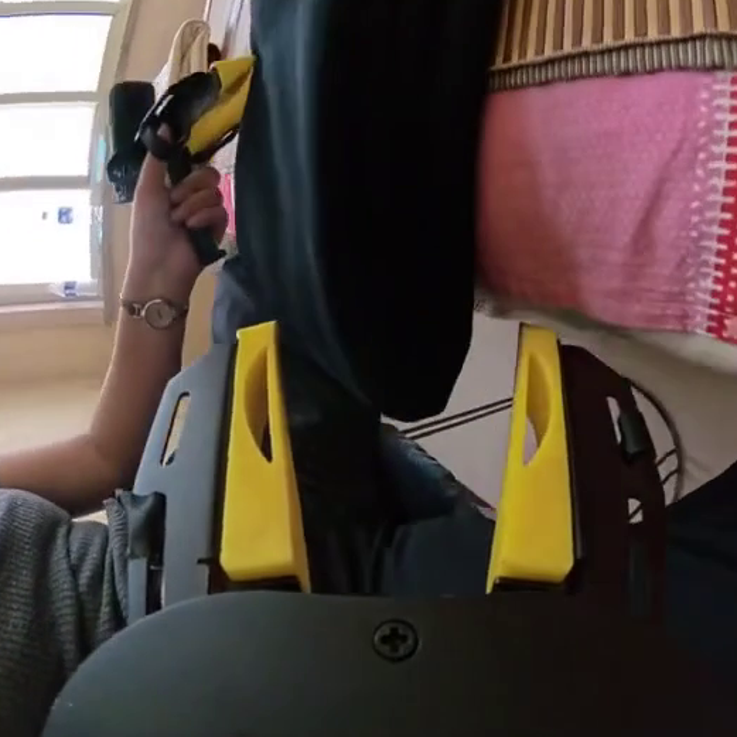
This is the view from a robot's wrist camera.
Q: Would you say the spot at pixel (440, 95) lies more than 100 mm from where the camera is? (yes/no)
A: yes
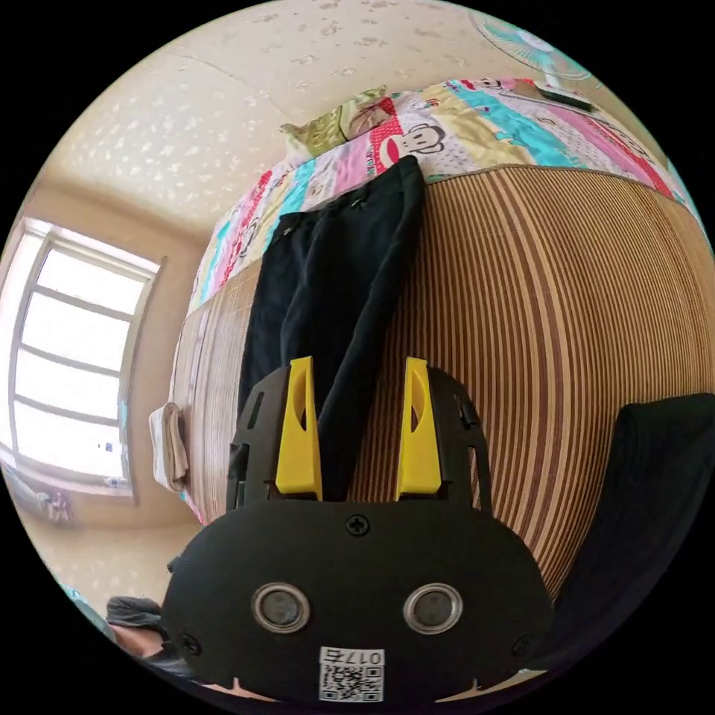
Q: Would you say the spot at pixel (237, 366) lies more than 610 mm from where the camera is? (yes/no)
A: no
